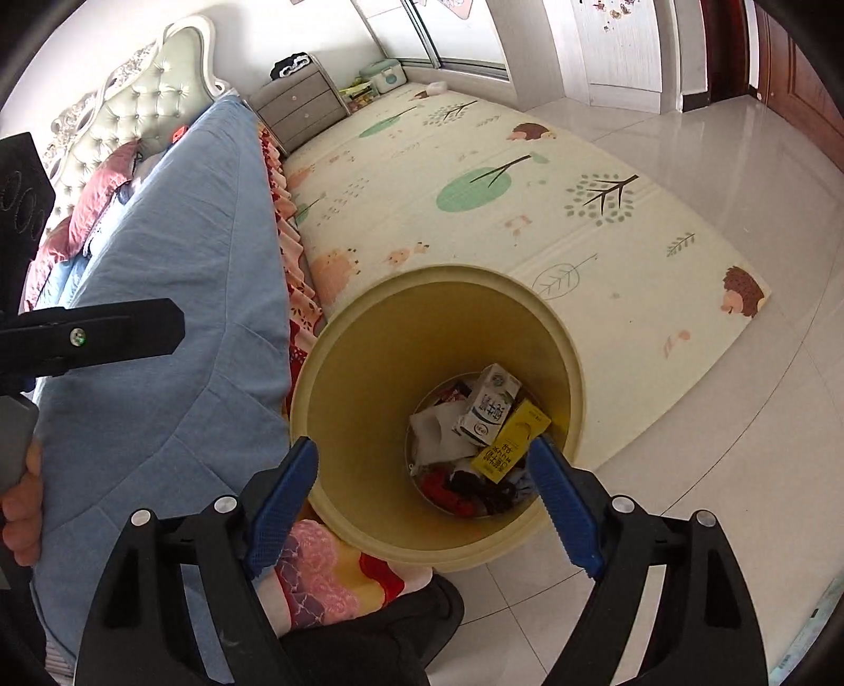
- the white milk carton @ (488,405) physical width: 0.06 meters
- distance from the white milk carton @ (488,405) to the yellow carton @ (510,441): 0.06 meters
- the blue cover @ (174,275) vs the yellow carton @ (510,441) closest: The blue cover
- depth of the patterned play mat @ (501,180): 0.74 meters
